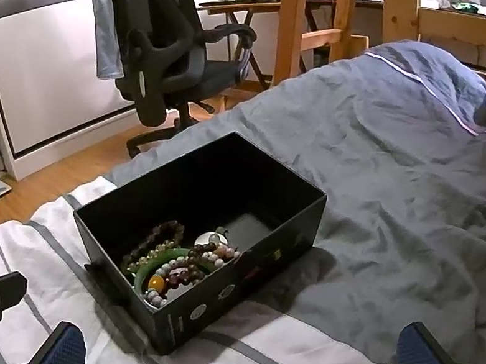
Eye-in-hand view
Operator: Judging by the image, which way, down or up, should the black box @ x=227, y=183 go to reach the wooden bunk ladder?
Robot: up
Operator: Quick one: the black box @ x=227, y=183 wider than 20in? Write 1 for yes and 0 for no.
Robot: 0
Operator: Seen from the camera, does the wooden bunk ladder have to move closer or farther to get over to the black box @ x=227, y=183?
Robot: closer
